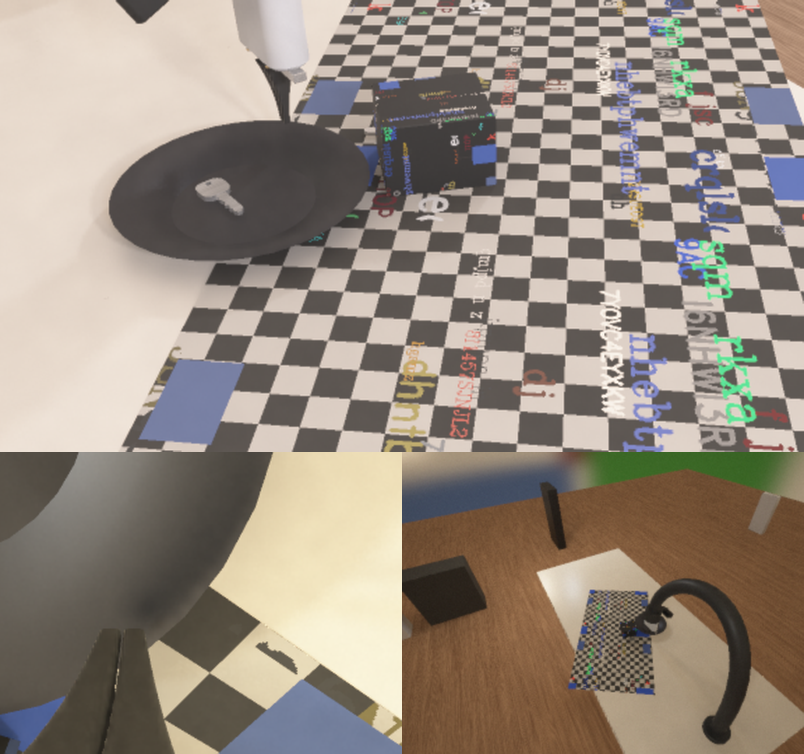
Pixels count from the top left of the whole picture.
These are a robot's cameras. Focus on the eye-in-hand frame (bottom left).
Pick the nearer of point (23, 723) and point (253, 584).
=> point (253, 584)
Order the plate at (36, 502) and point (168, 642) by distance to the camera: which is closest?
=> plate at (36, 502)
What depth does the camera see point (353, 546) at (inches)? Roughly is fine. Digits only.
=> 5
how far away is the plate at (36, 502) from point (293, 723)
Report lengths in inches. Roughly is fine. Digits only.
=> 4
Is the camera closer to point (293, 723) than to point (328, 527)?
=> no
